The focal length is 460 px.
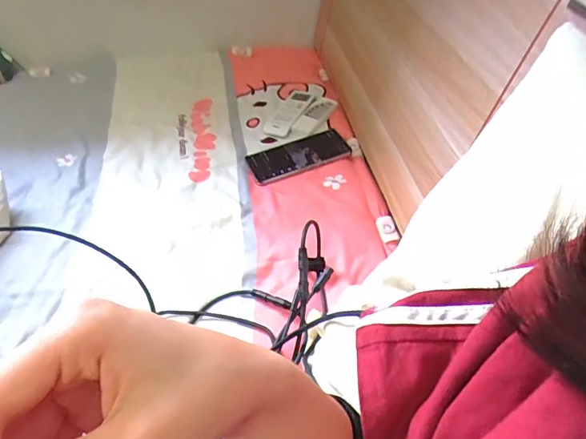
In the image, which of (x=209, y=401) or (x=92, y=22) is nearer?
(x=209, y=401)

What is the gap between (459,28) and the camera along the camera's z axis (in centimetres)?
45.8

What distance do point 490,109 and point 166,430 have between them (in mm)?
412

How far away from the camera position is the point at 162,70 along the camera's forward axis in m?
0.996

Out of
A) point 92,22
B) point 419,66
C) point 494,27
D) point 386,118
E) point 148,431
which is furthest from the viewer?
point 92,22

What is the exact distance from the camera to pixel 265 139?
0.795 metres

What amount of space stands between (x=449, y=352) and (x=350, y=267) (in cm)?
30.0

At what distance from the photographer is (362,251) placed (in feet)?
1.962

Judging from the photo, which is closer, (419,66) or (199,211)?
(419,66)

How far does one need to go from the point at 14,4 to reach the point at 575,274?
53.46 inches

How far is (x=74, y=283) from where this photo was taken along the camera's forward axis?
577mm

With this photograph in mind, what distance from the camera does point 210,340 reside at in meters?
0.179

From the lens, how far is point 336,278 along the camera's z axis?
56.6 centimetres

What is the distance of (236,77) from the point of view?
934 millimetres

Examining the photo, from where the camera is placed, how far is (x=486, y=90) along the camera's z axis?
453 mm

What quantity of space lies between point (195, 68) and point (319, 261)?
2.065 ft

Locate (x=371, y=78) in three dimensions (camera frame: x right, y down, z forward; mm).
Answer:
(126, -226, 735)

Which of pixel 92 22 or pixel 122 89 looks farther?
pixel 92 22

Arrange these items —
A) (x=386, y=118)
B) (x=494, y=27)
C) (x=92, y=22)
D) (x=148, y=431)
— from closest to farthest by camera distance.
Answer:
(x=148, y=431)
(x=494, y=27)
(x=386, y=118)
(x=92, y=22)

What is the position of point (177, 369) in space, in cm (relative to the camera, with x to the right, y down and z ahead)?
(-4.1, 5.3, 16.2)

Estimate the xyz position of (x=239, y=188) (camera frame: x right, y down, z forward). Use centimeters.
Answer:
(-8.2, -4.8, 70.6)

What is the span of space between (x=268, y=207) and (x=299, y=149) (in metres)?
0.138

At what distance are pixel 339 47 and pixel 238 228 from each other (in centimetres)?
44.4
